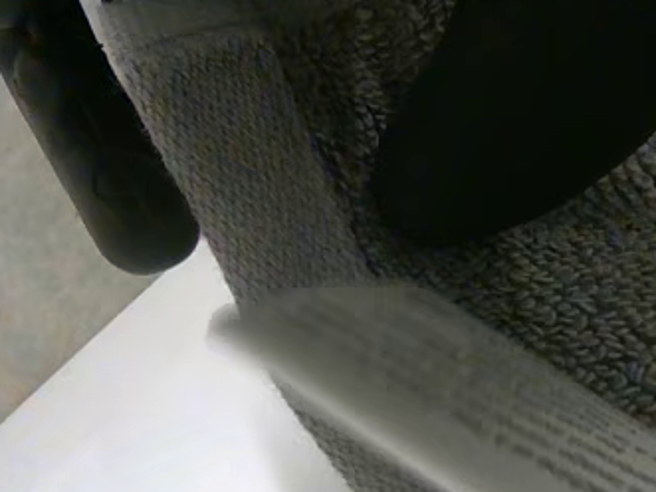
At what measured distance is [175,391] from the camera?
37.1 centimetres

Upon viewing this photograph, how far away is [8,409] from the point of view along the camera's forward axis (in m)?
0.529

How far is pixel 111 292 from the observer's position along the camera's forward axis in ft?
1.741

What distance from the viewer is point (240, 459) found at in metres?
0.285

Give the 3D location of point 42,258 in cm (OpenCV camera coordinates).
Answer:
(-18.6, 0.9, 51.5)

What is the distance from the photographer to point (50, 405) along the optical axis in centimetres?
48.6

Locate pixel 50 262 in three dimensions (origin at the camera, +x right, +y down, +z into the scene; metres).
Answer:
(-0.182, 0.011, 0.517)

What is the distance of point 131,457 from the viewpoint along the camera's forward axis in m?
0.348

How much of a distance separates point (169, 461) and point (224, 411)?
0.031 metres

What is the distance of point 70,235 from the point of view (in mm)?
516

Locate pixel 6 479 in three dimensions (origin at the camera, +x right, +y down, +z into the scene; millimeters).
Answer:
(-179, 130, 437)

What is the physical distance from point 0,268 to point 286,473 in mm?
325

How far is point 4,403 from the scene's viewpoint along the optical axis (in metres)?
0.527

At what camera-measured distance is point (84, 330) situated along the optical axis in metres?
0.531
